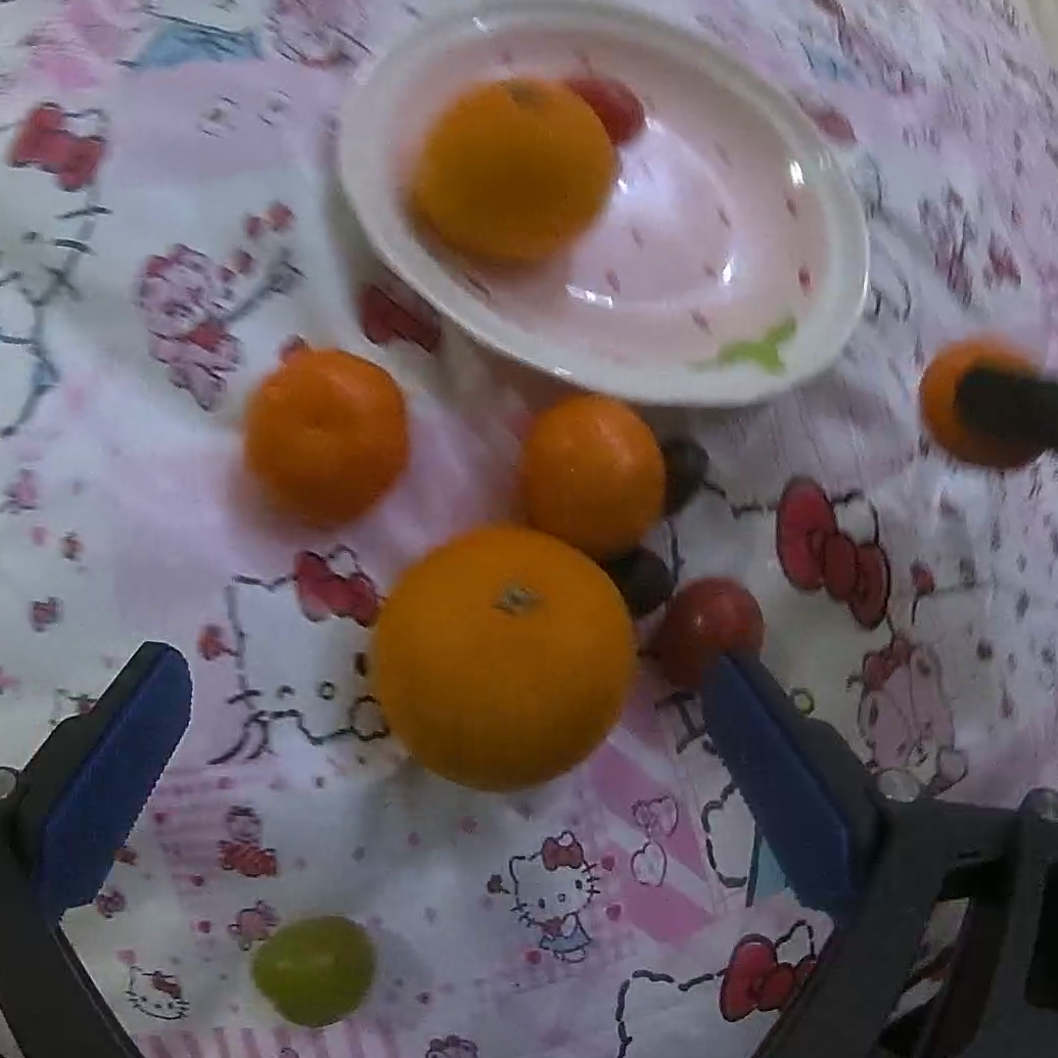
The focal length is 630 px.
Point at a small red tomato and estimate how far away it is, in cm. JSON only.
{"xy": [709, 618], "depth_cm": 15.6}
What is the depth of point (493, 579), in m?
0.131
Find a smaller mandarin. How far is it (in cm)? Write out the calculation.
Location: (324, 433)
Edges: (267, 494), (387, 373)
Size in pixels = sqrt((387 - 267)^2 + (494 - 373)^2) = 170 px
Actual size: about 4.2 cm
Distance from the camera = focal length * actual size / size in pixels = 630 * 4.2 / 170 = 15.6 cm
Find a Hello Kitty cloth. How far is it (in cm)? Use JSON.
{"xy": [62, 221], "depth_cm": 16.7}
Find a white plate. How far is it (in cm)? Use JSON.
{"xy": [716, 281], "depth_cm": 20.9}
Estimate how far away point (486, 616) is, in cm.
12.6
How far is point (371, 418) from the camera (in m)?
0.149
